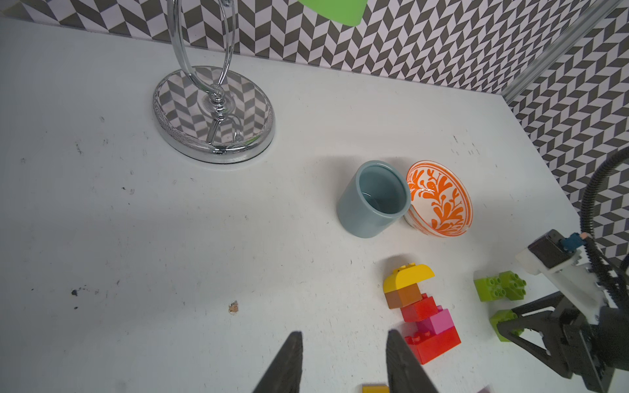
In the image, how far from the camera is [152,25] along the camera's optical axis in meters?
0.320

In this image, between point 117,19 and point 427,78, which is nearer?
point 117,19

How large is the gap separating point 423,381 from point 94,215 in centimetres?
31.3

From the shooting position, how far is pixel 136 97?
11.24 inches

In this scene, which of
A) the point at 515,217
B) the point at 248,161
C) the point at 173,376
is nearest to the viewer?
the point at 173,376

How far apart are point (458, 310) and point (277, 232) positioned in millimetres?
277

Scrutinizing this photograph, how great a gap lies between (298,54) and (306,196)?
283 mm

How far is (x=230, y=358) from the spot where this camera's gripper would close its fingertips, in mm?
175

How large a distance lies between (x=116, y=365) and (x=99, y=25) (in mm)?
403

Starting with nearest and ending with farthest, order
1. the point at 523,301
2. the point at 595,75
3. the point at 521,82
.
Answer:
the point at 523,301 < the point at 595,75 < the point at 521,82

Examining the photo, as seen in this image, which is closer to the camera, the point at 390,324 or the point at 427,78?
the point at 390,324

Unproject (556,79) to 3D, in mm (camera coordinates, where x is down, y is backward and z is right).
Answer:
(-355, -623, 626)

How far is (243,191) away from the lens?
0.283m

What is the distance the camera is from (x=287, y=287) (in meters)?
0.255

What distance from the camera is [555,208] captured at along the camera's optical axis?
20.46 inches

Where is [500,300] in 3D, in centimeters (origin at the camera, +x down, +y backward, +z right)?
(13.1, -35.0, 26.4)

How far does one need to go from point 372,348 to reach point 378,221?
0.139m

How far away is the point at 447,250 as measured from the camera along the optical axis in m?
0.359

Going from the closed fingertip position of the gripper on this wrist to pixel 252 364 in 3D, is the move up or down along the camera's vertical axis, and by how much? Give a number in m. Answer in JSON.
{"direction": "down", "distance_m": 0.090}

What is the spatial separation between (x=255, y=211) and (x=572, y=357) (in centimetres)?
38.7

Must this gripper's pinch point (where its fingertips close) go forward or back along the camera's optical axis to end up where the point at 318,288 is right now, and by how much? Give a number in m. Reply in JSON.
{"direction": "forward", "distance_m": 0.171}

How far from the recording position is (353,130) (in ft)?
1.303

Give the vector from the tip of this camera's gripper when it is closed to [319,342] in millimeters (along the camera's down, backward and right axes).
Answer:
(85, -149, -17)

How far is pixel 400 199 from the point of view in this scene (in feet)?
0.946

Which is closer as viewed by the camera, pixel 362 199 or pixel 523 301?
pixel 362 199

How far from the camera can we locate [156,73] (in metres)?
0.310

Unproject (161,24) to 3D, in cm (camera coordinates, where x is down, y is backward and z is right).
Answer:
(-25.6, -32.2, -25.3)
